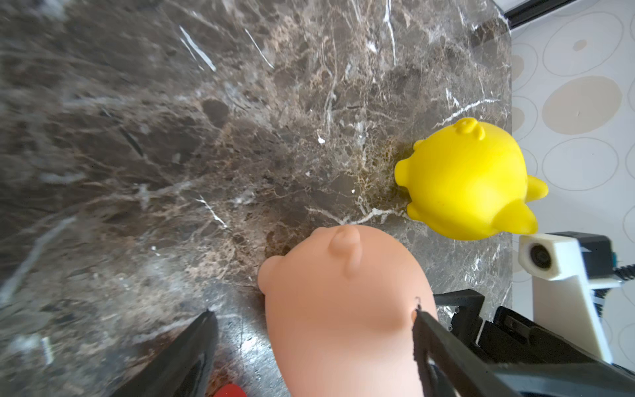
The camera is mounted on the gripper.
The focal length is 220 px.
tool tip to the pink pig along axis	1.4 centimetres.
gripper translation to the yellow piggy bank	14.0 centimetres to the right, 0.7 centimetres up, 11.8 centimetres forward.
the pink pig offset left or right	0.9 centimetres to the right.
